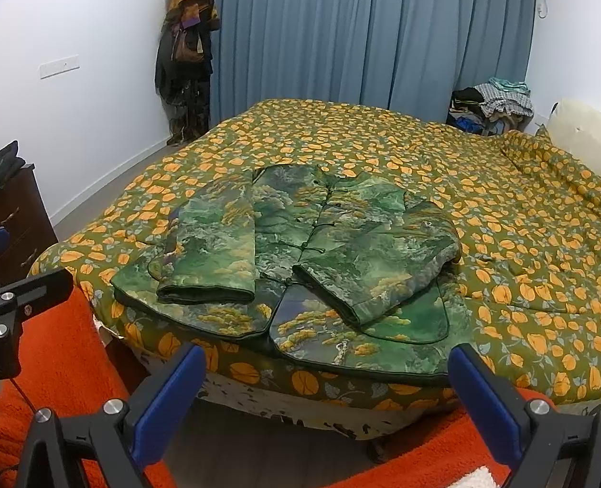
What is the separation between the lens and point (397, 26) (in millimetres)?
1879

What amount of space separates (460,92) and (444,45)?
1.491 feet

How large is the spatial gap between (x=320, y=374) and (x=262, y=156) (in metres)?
0.76

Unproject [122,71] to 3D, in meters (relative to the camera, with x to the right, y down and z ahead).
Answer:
(-1.400, -1.329, 1.662)

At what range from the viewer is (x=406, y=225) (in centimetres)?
54.0

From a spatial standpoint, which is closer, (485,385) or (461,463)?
(485,385)

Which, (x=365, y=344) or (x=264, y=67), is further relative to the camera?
(x=264, y=67)

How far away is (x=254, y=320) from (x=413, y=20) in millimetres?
2630

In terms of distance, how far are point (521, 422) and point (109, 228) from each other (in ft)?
2.46

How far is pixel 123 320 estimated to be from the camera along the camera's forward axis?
37.8 cm

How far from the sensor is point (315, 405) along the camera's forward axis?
1.354 feet

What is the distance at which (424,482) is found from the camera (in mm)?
179

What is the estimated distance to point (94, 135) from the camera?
5.429ft

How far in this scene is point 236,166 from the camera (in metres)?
0.86

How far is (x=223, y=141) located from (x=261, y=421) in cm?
97.8

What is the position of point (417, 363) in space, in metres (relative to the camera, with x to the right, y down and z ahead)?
(0.141, 0.146, 0.317)

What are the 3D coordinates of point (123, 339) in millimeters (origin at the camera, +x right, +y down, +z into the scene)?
(-278, 143, 381)

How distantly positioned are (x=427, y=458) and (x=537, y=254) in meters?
0.63

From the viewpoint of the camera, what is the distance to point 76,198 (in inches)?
63.83

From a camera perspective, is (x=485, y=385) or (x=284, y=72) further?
(x=284, y=72)

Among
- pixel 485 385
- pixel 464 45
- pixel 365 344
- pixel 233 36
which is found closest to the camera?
pixel 485 385

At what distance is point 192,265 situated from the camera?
417 mm

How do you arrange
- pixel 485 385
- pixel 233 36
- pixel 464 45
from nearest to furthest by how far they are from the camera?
pixel 485 385 → pixel 464 45 → pixel 233 36
